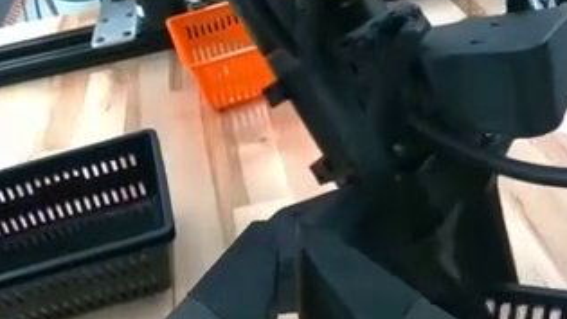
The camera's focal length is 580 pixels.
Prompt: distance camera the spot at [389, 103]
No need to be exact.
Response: around 0.19 m

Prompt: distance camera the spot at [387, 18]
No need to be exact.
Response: around 0.19 m

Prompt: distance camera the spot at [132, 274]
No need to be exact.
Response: around 0.35 m

